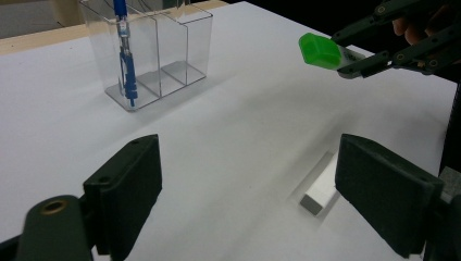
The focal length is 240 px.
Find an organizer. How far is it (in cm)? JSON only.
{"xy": [166, 25], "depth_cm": 23.6}
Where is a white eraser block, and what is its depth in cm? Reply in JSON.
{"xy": [321, 193], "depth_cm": 20.1}
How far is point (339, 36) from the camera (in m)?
0.217
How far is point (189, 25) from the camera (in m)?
0.260
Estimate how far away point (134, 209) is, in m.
0.072
